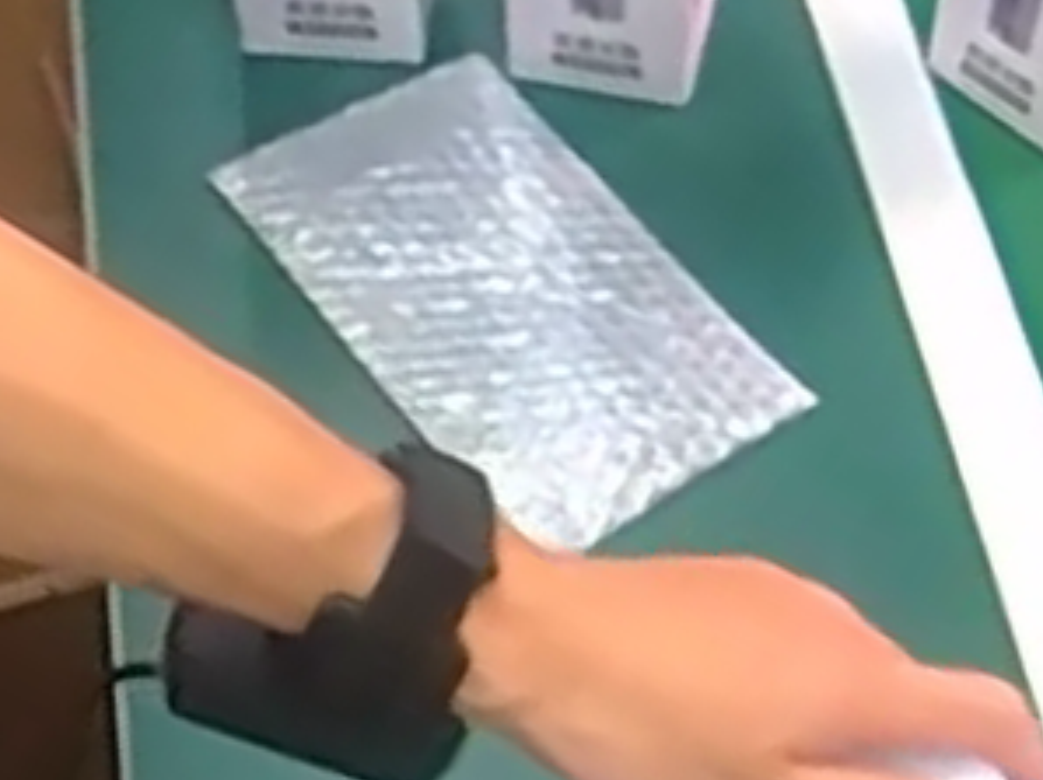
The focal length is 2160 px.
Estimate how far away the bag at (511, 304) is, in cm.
81.0
